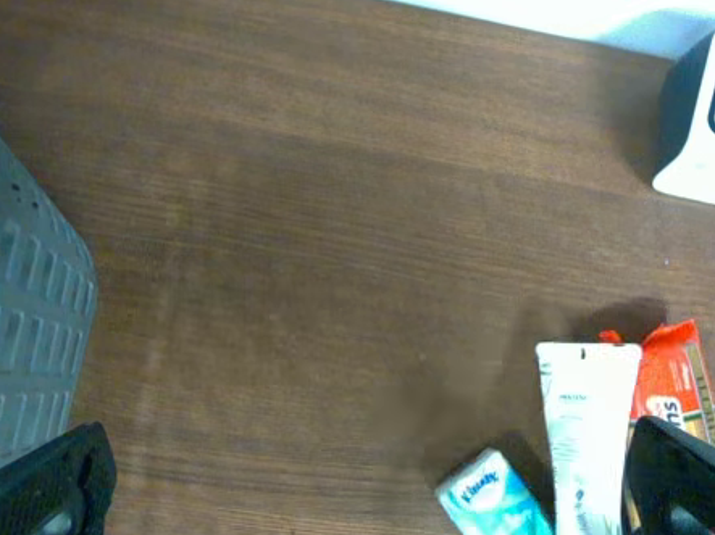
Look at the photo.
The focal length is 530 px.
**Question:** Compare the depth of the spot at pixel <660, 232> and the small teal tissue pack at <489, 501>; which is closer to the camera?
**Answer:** the small teal tissue pack at <489, 501>

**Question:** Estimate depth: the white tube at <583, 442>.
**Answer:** 14.2 in

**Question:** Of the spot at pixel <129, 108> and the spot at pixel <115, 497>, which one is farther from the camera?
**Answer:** the spot at pixel <129, 108>

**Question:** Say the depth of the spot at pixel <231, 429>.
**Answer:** 14.6 in

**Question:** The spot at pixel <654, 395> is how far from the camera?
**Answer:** 14.4 in

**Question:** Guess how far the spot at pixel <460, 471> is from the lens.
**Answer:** 14.8 in

